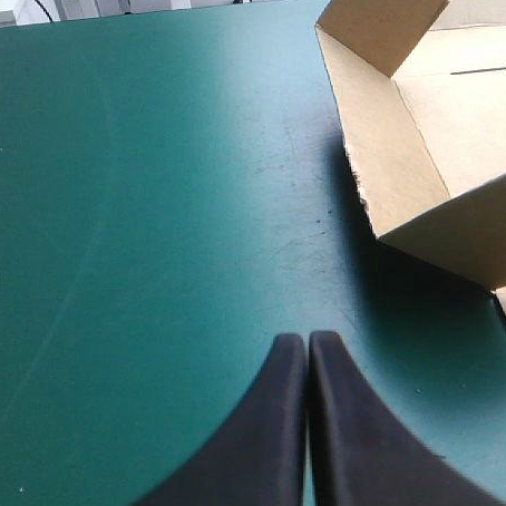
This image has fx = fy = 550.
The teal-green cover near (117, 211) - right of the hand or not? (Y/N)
N.

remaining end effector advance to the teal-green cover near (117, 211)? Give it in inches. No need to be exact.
Roughly 12 in.

